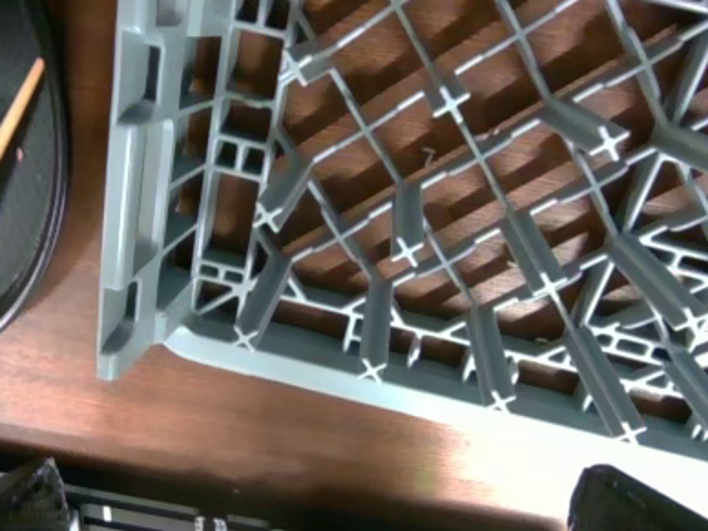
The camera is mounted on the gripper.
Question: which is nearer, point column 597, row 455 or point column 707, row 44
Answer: point column 707, row 44

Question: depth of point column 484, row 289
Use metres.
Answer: approximately 0.321 metres

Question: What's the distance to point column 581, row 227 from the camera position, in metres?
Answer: approximately 0.304 metres

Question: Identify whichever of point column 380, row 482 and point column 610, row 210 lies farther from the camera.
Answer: point column 380, row 482

